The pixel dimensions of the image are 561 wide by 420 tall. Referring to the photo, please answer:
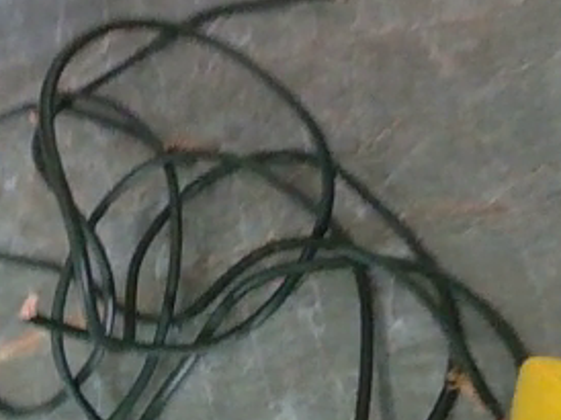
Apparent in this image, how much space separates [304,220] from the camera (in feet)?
0.73

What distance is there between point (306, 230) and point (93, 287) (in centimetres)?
6.0

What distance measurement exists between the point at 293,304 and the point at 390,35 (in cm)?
8.0

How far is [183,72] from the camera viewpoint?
10.14 inches

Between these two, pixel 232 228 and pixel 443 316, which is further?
pixel 232 228

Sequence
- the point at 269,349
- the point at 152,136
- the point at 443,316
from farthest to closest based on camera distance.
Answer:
1. the point at 152,136
2. the point at 269,349
3. the point at 443,316

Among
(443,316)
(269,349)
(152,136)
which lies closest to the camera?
(443,316)

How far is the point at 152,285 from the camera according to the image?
23.9 centimetres

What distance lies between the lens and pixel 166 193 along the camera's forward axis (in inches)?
9.69

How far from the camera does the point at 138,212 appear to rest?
0.817 ft

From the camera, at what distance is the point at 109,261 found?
0.803ft

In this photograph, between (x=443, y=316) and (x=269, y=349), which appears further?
(x=269, y=349)

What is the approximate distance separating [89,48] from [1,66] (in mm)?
44

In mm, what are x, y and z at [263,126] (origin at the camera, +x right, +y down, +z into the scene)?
(-5, -25, 238)

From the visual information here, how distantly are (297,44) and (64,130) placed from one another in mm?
89

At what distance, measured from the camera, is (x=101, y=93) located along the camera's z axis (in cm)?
27.2

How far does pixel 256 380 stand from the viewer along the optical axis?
215 mm

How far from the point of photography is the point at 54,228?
26.2cm

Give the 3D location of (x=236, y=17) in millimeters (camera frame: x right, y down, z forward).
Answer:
(-14, -63, 255)

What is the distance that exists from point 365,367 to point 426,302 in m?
0.02

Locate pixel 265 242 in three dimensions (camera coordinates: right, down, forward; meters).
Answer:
(-0.005, 0.009, 0.226)

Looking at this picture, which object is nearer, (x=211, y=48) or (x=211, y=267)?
(x=211, y=267)
